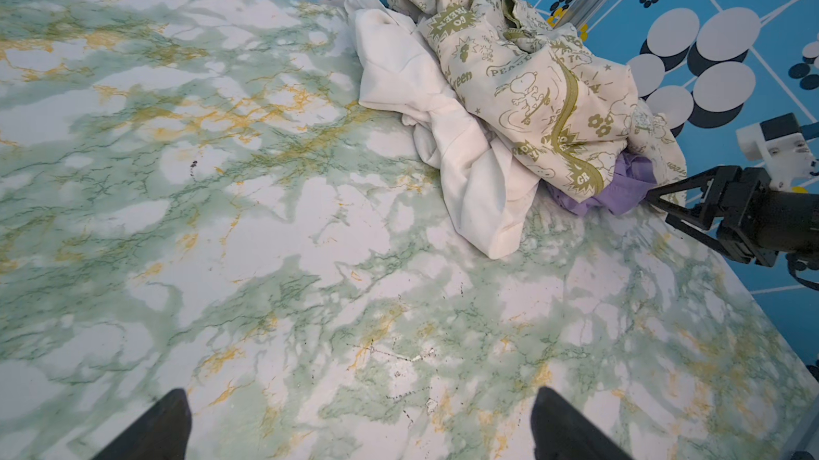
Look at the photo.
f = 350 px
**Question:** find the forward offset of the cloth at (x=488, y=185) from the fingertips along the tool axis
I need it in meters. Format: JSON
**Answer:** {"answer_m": 0.293}

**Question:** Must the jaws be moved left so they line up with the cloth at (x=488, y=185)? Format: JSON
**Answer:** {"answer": false}

